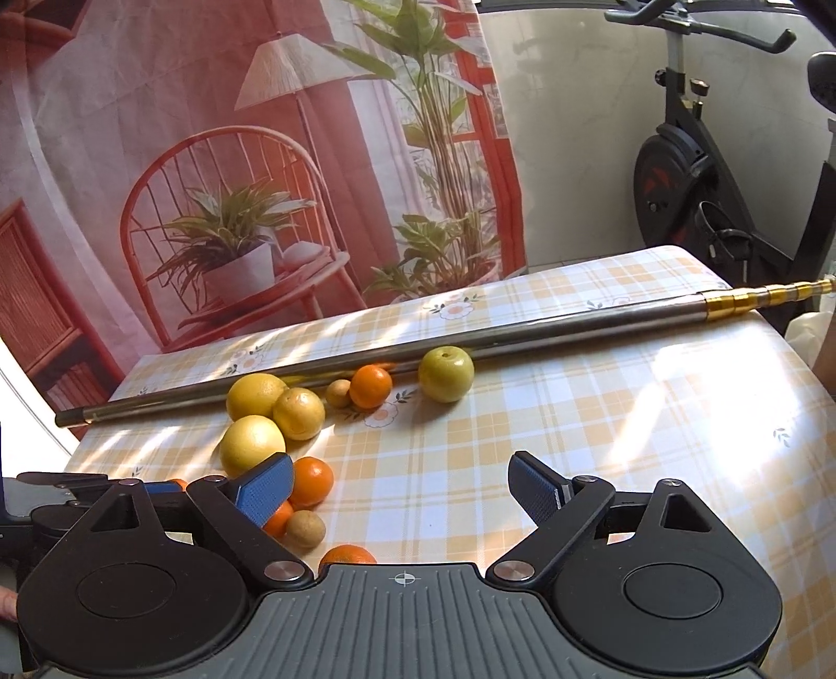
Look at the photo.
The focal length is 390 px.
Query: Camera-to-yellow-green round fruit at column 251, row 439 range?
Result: 28.4 centimeters
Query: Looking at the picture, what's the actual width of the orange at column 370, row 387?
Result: 3.4 centimeters
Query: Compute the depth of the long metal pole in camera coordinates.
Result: 32.5 centimeters
